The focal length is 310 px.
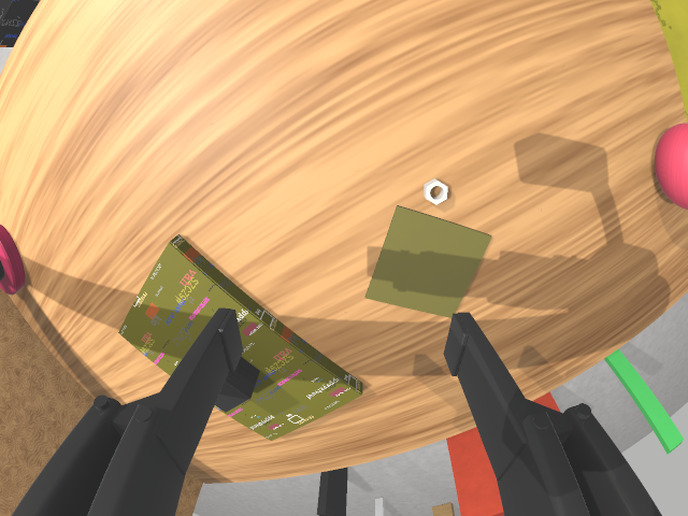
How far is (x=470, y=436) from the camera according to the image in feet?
4.417

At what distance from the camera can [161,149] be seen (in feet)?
0.558

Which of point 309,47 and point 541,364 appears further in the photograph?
point 541,364

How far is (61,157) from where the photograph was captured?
0.556 ft

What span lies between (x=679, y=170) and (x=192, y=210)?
0.340 m

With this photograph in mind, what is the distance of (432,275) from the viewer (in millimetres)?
199

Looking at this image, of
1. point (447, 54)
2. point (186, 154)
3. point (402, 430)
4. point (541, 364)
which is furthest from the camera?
point (402, 430)

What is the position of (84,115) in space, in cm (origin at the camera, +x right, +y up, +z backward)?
(-19.6, 10.8, -15.6)

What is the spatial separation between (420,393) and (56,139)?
1.284 feet

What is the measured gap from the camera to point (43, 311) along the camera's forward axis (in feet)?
0.811

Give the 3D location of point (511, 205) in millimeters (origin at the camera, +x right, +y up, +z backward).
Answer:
(108, 34, -178)

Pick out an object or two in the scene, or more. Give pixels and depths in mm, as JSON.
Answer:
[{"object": "block", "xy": [238, 386], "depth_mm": 201}, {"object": "nut", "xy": [440, 196], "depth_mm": 175}, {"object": "book", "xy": [267, 342], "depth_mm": 216}, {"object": "tile", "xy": [426, 262], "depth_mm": 195}]

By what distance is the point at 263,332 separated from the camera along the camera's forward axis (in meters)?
0.212

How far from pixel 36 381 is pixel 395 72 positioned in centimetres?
55.2

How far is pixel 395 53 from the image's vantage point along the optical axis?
5.63 inches

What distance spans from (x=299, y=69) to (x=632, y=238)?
11.26 inches

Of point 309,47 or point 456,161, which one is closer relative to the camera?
point 309,47

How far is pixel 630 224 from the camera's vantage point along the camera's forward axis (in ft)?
0.573
